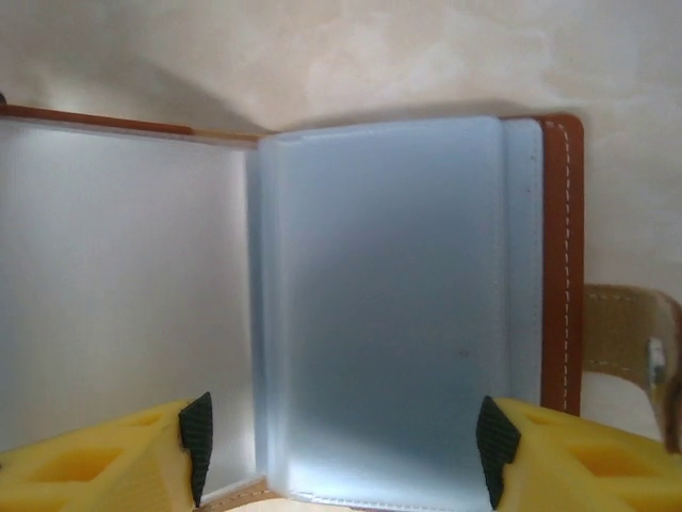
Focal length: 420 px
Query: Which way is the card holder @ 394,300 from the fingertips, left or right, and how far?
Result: Right: 1.2 cm.
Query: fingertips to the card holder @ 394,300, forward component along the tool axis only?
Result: Approximately 1.8 cm.
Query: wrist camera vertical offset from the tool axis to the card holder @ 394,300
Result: Up: 2.0 cm.
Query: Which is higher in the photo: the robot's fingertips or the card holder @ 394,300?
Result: The card holder @ 394,300.
